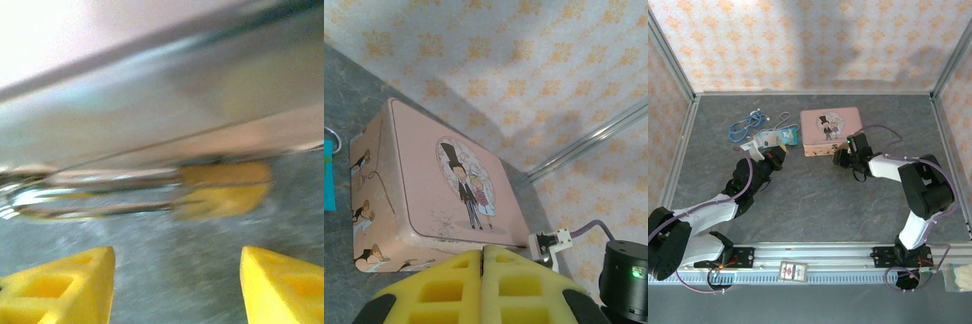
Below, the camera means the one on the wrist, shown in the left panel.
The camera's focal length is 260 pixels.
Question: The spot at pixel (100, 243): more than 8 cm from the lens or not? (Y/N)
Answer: Y.

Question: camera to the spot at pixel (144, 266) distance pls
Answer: ~11.4 cm.

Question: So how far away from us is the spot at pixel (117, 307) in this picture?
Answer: ~11.8 cm.

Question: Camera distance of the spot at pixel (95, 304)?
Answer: ~7.5 cm.

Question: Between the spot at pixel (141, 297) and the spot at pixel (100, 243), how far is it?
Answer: ~3.0 cm.

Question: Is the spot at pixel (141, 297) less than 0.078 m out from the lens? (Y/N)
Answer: N.

